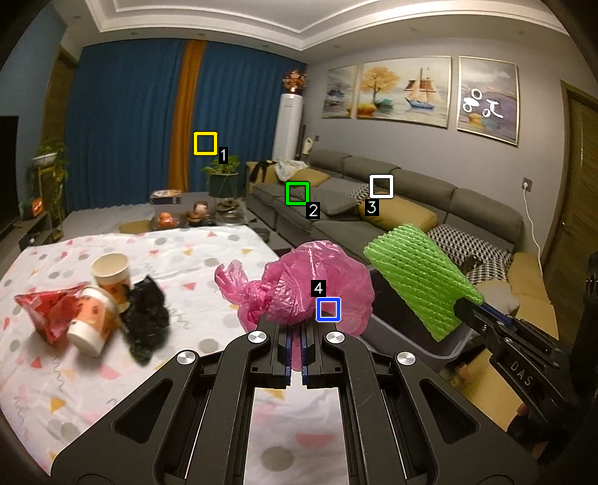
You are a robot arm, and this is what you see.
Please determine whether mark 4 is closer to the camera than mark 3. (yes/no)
Yes
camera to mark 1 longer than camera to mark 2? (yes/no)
Yes
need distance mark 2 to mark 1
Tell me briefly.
The distance of mark 2 from mark 1 is about 1.72 m.
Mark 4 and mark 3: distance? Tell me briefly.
A straight line from mark 4 to mark 3 would be 2.15 m long.
